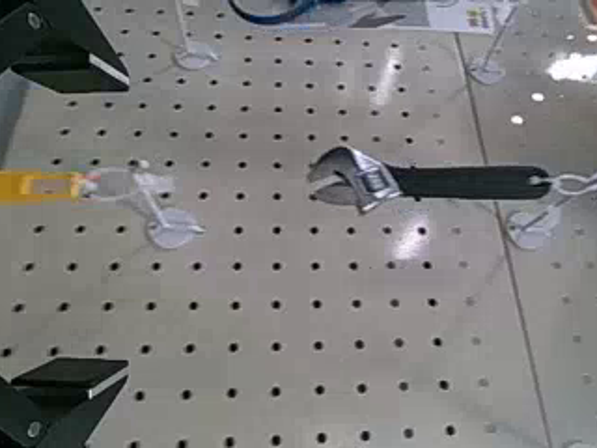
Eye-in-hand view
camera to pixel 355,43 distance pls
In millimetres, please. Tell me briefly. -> The range from the camera to pixel 355,43 is 398 mm.
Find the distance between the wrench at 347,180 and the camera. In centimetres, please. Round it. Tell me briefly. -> In camera coordinates, the wrench at 347,180 has a depth of 23 cm.
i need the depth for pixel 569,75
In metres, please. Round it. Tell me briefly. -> The camera sees pixel 569,75 at a depth of 0.40 m.
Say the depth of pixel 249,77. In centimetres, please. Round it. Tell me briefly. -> Along the camera's viewing axis, pixel 249,77 is 37 cm out.
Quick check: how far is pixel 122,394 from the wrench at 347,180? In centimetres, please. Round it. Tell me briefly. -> The Euclidean distance from pixel 122,394 to the wrench at 347,180 measures 20 cm.
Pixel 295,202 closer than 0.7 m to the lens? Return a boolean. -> true
